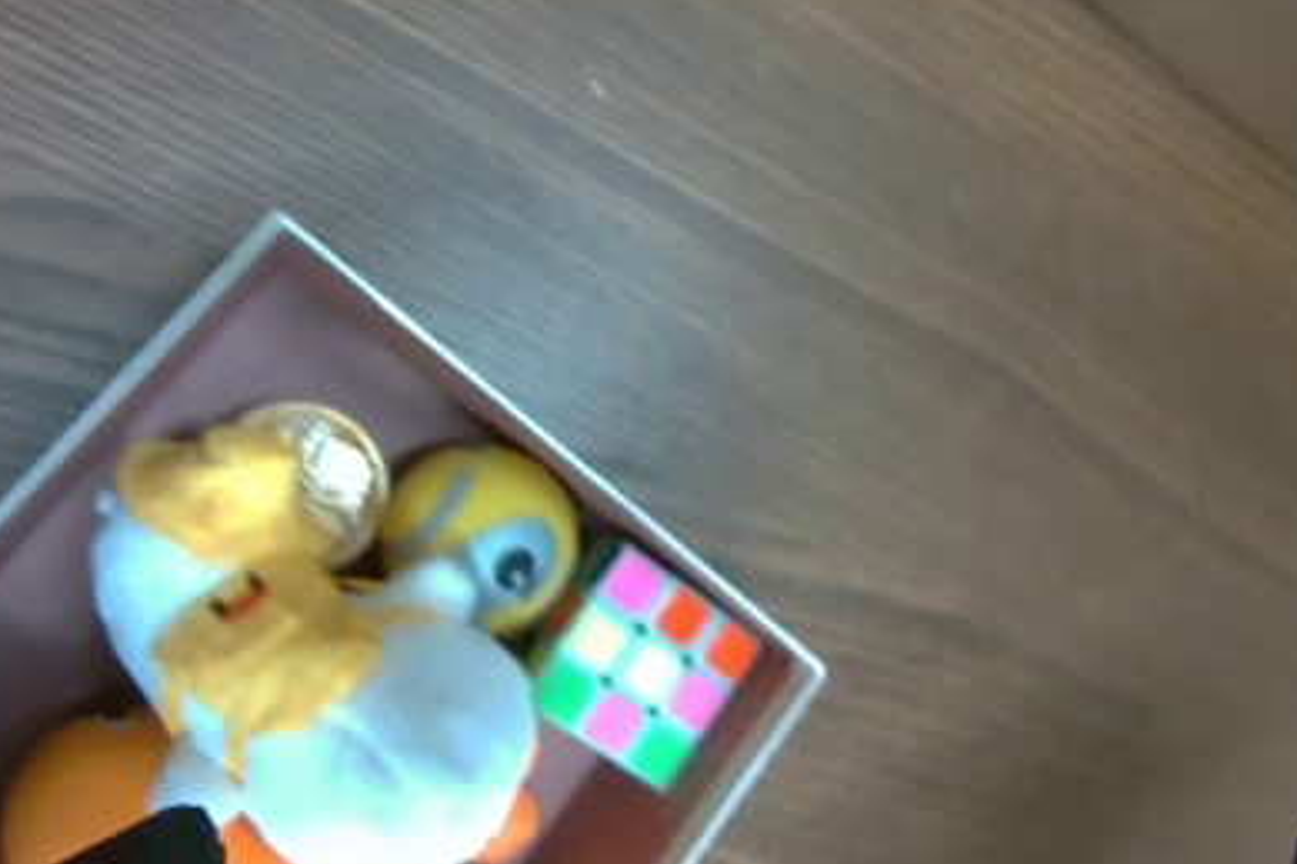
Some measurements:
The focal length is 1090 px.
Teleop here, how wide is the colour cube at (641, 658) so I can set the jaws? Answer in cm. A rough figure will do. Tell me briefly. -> About 6 cm, judging by the image.
